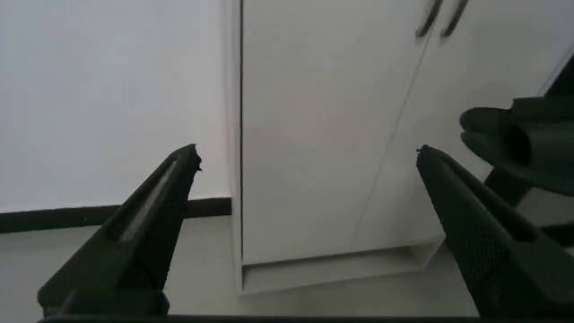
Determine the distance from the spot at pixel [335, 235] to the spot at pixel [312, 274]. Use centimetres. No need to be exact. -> About 16 cm
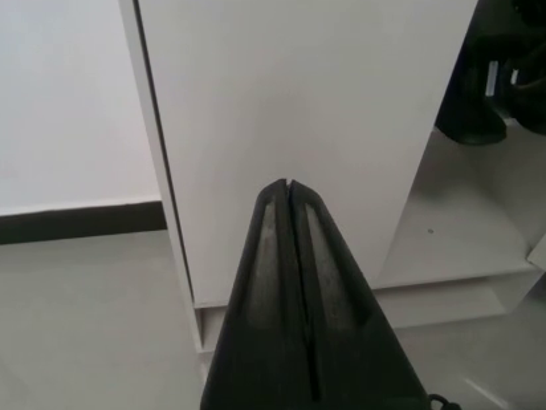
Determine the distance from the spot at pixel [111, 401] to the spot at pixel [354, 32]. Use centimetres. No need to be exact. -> About 46 cm
